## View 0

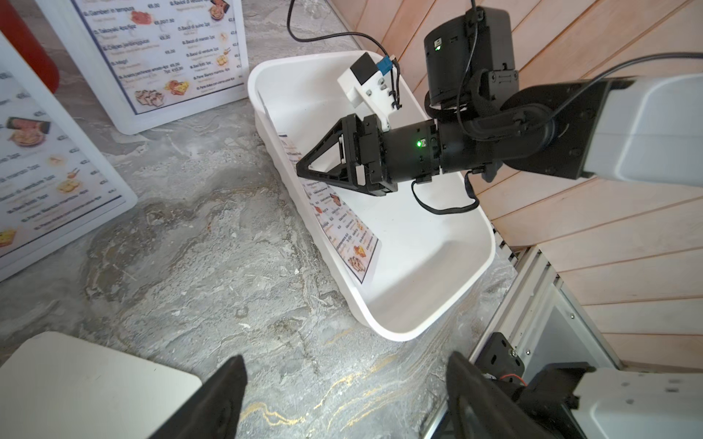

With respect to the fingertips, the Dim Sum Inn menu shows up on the left side of the frame.
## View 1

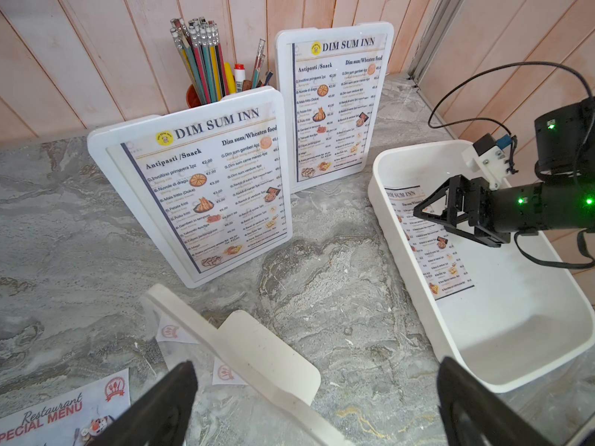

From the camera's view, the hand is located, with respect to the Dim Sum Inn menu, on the left.
